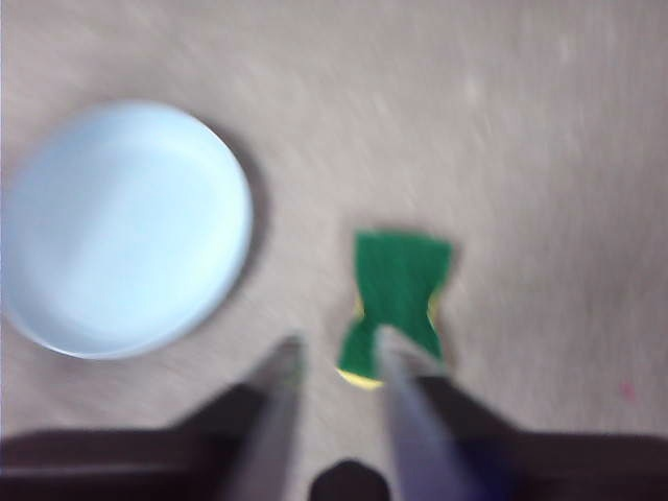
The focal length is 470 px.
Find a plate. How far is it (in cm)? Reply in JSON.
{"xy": [121, 225], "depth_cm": 37.4}
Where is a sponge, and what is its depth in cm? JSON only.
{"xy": [398, 299], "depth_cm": 30.5}
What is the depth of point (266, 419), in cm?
8.6
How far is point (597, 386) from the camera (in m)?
0.308
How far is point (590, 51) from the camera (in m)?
0.388
